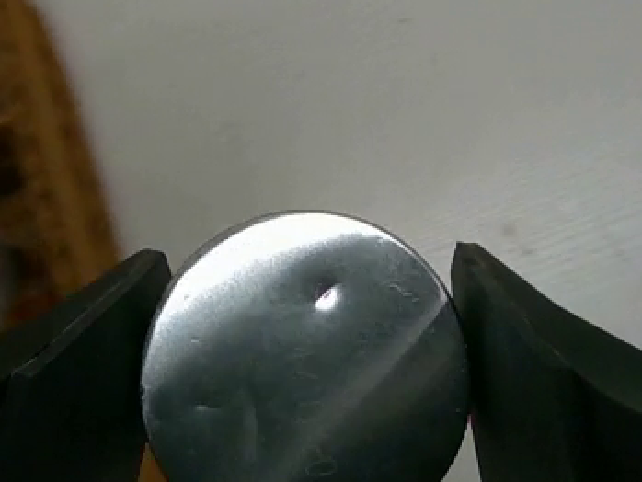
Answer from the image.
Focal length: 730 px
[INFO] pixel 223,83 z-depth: 38 cm
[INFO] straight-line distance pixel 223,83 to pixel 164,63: 4 cm
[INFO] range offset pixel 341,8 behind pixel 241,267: 26 cm
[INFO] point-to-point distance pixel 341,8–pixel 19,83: 17 cm
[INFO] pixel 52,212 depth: 31 cm
